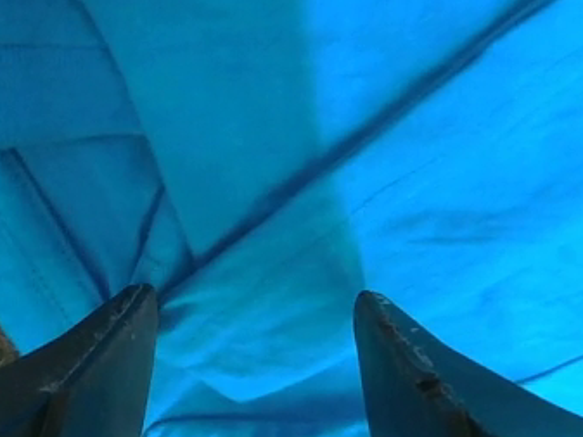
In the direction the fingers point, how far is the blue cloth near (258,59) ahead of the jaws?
23 mm
